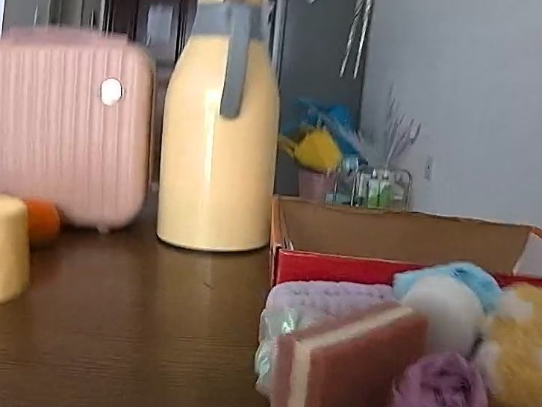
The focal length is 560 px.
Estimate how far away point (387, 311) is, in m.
0.318
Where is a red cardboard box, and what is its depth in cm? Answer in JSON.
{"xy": [379, 237], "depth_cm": 63.7}
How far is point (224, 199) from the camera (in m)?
0.622
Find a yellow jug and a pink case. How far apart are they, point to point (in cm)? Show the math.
Yellow jug: pixel (222, 96), depth ≈ 57.3 cm
Pink case: pixel (23, 116), depth ≈ 61.1 cm
Difference across the image ≈ 24.2 cm
Depth difference = 61.1 − 57.3 = 3.8 cm
Total distance = √(difference across the image² + depth difference²) = √(24.2² + 3.8²) = 24.5 cm
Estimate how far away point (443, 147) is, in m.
1.944
